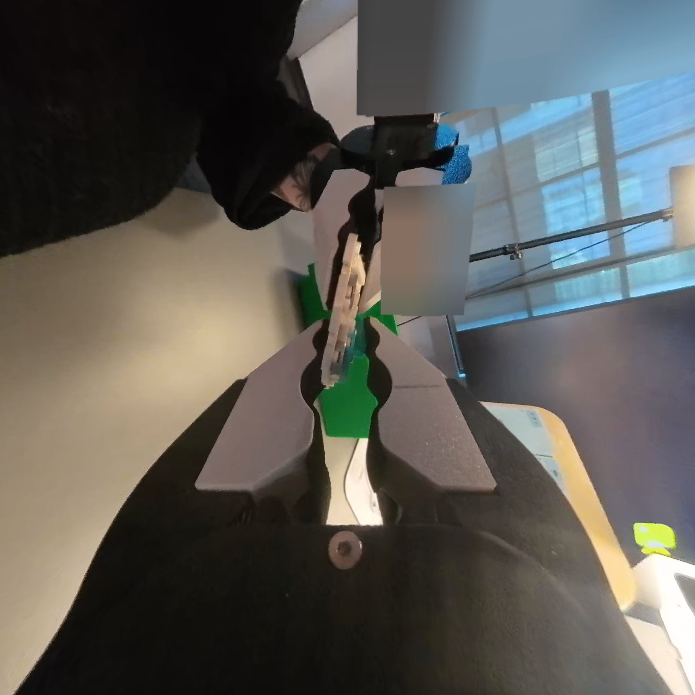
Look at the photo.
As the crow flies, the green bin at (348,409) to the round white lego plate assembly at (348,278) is 36 centimetres.
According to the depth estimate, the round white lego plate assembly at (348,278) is 11 centimetres from the camera.
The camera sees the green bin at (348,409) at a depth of 45 centimetres.
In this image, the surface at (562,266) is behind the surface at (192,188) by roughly 211 centimetres.
